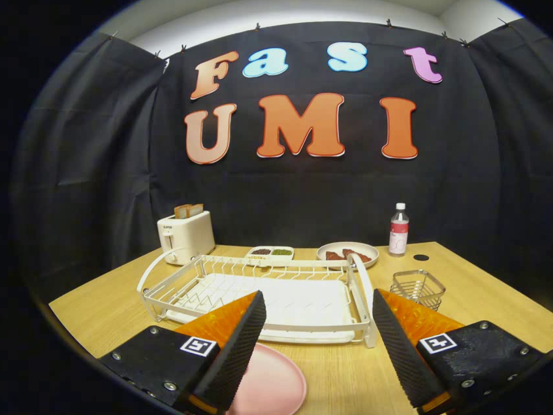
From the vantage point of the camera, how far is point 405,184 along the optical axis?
0.711 metres

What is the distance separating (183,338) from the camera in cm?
7.6

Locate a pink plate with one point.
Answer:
[268, 387]

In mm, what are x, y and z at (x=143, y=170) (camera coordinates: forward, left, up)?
(932, 693, 207)

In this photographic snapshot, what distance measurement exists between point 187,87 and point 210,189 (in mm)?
651

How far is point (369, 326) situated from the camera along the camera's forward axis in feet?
0.757

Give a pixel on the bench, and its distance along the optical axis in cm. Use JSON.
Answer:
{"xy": [480, 302], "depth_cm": 24.5}

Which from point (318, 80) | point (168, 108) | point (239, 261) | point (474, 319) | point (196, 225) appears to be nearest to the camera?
point (474, 319)

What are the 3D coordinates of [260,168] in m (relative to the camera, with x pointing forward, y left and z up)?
(0.837, 0.065, 0.177)

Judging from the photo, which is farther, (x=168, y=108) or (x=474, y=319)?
(x=168, y=108)

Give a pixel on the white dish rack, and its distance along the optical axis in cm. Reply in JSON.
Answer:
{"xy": [300, 301], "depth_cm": 40.9}

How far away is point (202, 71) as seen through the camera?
0.857 meters

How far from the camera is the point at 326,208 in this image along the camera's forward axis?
2.609ft

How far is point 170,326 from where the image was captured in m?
0.313

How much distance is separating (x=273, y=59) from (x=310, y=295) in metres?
1.072

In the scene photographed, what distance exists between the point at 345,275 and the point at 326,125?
0.618 m

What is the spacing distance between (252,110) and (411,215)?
0.824 meters

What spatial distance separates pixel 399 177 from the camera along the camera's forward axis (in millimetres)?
714

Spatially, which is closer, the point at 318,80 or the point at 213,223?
the point at 318,80

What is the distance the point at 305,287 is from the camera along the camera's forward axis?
0.465 metres
